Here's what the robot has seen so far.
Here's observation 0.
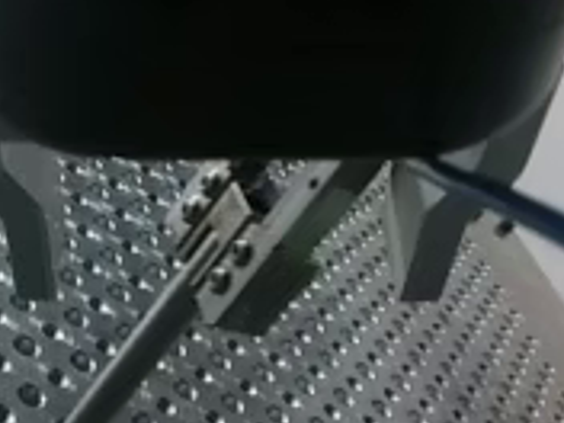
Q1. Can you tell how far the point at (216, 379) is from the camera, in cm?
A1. 34.6 centimetres

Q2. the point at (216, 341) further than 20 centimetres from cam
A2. yes

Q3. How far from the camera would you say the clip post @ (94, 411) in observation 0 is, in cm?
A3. 19.7 centimetres

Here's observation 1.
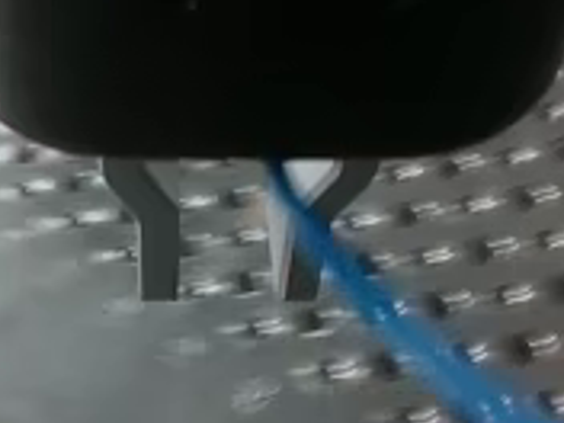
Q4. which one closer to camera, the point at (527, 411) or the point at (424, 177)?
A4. the point at (527, 411)

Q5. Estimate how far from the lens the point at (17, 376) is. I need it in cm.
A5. 22.0 centimetres

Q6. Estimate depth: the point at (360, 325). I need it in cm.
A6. 22.6 centimetres

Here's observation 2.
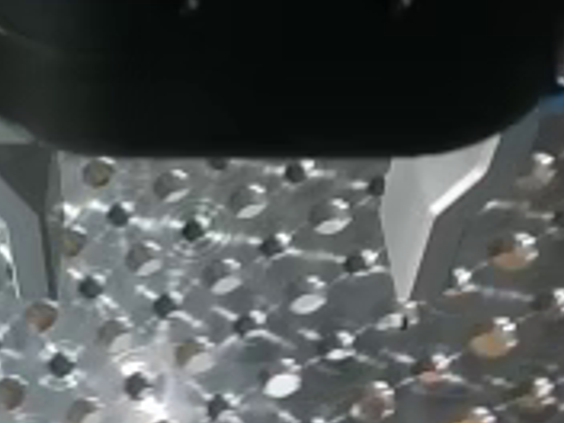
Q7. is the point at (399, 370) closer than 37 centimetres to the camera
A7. yes

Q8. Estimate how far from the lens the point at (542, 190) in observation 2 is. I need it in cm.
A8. 22.3 centimetres

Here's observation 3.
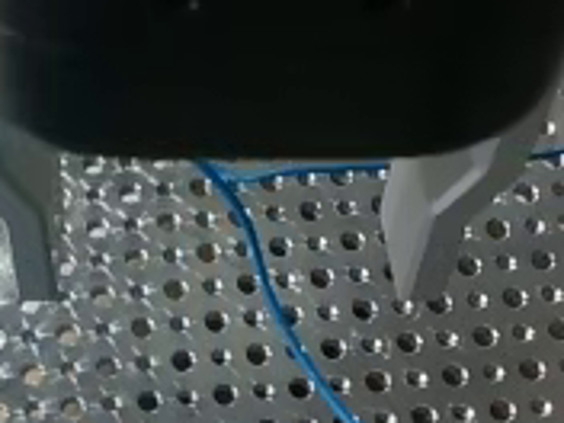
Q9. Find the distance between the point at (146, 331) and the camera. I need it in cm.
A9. 36.3 centimetres

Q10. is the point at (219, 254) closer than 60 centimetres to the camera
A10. yes

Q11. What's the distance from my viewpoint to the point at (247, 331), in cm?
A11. 36.4 centimetres

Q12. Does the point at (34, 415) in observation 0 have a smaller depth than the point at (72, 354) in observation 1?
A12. no

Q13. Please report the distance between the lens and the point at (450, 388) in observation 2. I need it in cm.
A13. 20.6 centimetres

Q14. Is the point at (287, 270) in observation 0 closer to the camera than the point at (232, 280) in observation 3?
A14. yes

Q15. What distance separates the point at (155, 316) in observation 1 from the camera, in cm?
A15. 23.0 centimetres

